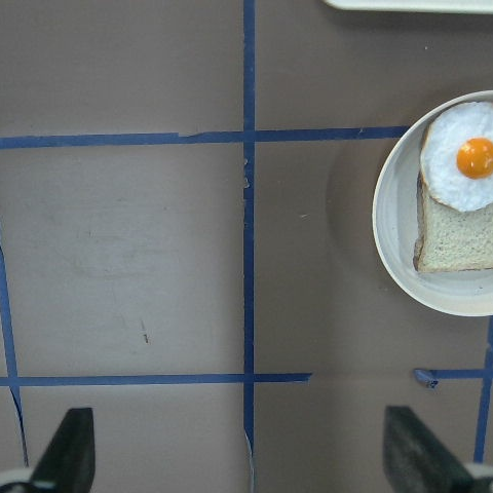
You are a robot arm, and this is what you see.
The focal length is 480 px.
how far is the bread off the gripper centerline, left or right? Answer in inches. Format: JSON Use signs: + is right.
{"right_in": 9.8}
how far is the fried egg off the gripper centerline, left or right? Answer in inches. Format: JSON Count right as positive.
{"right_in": 8.7}
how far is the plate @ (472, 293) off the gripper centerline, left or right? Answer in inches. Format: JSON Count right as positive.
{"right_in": 9.9}
